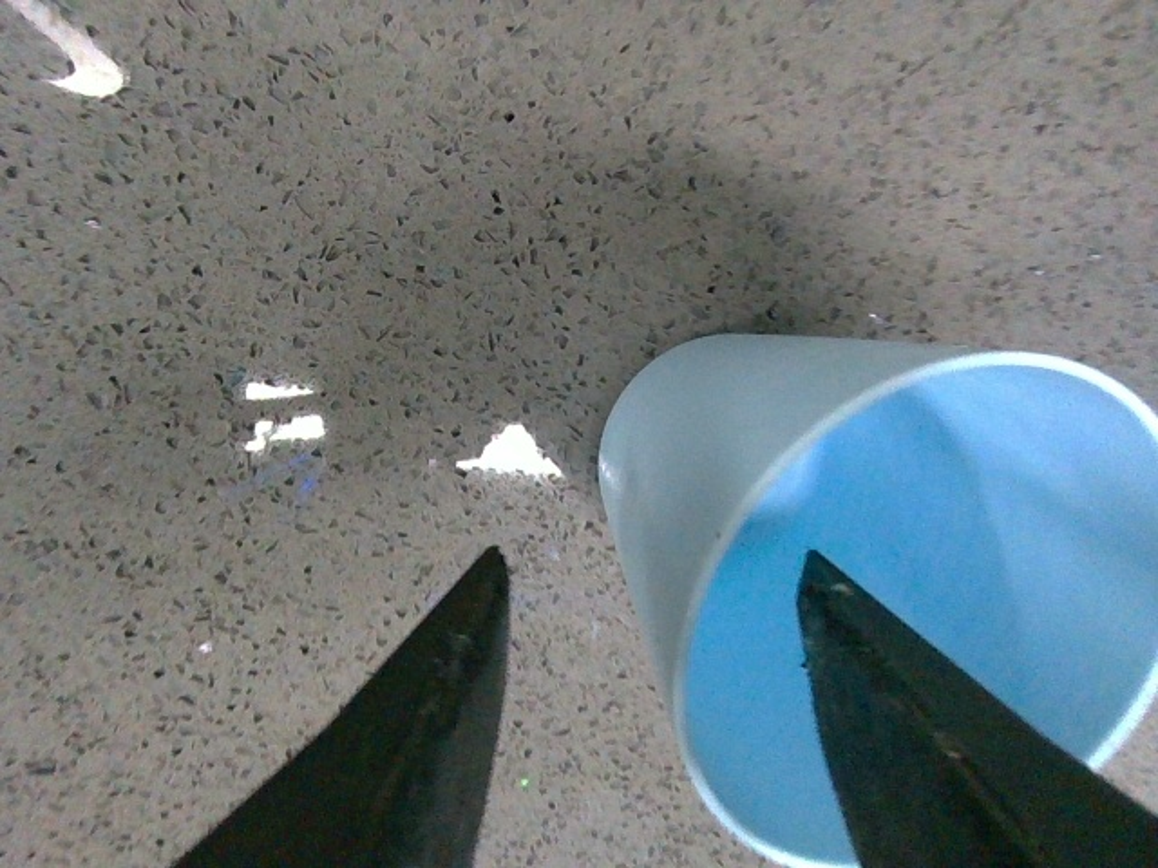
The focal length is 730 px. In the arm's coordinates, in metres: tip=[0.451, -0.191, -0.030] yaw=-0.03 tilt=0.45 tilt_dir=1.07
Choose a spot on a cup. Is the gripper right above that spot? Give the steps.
Cup: pixel (979, 487)
Where the gripper would land: (641, 596)
Error right in the image ~ 0.070 m
Error up in the image ~ 0.012 m
Image right, in the arm's axes = (cos(yaw), sin(yaw)) = (cos(-0.03), sin(-0.03)) = (1.000, -0.030)
Image up, in the arm's axes = (-sin(yaw), cos(yaw)) = (0.030, 1.000)
Move = error right * image right + error up * image up = 0.070 * (1.000, -0.030) + 0.012 * (0.030, 1.000) = (0.070, 0.010) m
Target = tip + move = (0.451, -0.191) + (0.070, 0.010) = (0.521, -0.181) m
Distance to move = sqrt(0.070**2 + 0.010**2) = 0.071 m
Lined up (within 0.02 m)? 0.071 >= 0.02, so no
